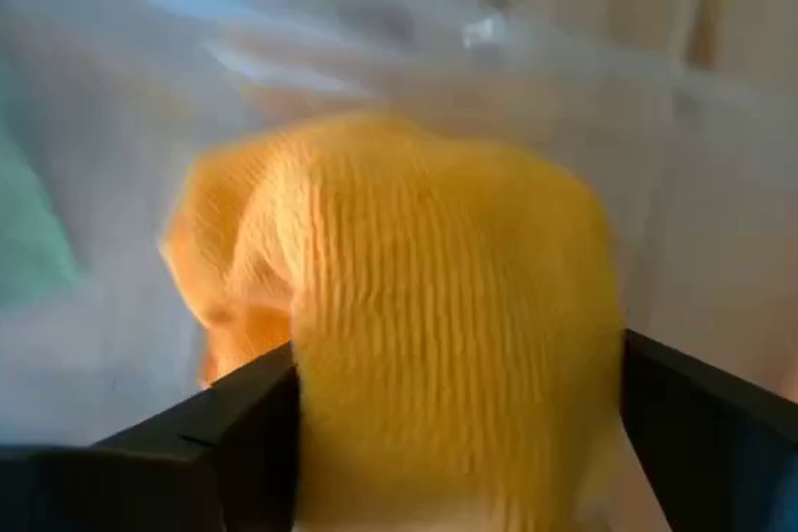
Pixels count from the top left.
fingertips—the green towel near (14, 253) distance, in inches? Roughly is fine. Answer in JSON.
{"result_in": 10}
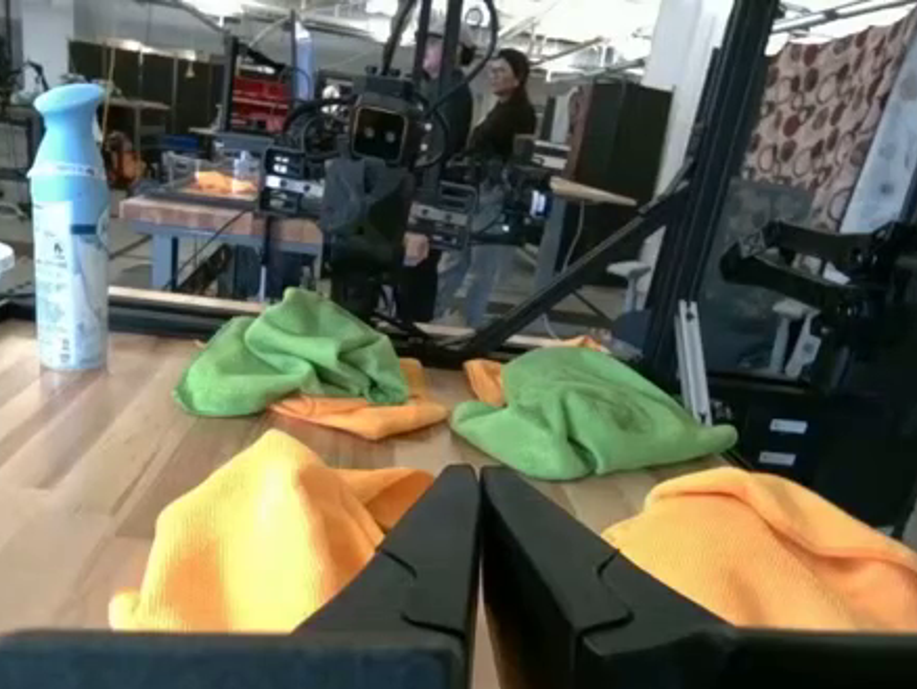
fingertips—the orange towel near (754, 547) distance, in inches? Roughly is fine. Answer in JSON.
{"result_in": 12}
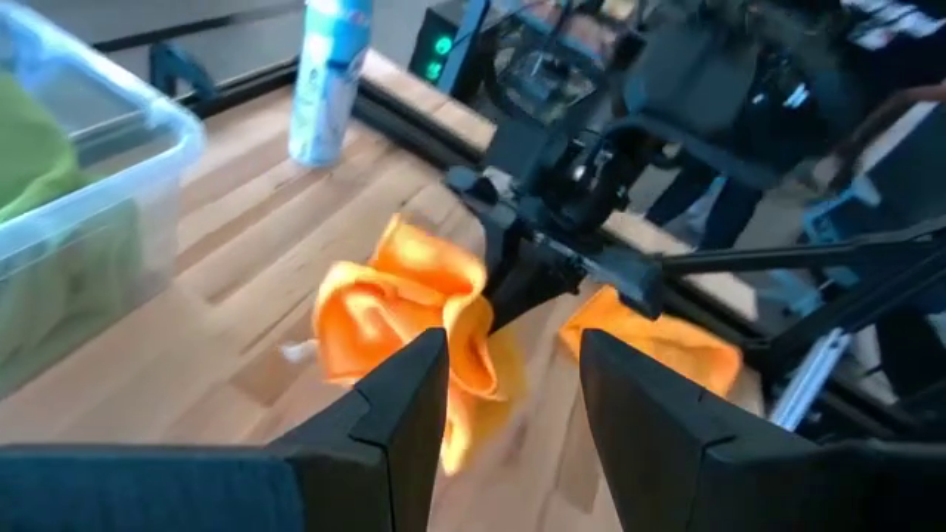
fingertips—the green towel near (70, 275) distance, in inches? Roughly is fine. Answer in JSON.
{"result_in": 12}
